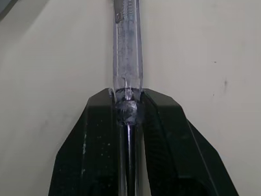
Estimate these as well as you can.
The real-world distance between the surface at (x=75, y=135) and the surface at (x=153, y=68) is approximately 5.7 cm.
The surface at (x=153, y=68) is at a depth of 11.6 cm.
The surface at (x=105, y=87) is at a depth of 10.9 cm.
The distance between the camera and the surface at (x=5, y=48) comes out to 10.7 cm.
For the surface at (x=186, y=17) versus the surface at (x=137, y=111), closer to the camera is the surface at (x=137, y=111).
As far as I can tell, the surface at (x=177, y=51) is 12.1 cm from the camera.
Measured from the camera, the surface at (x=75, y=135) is 7.0 cm away.
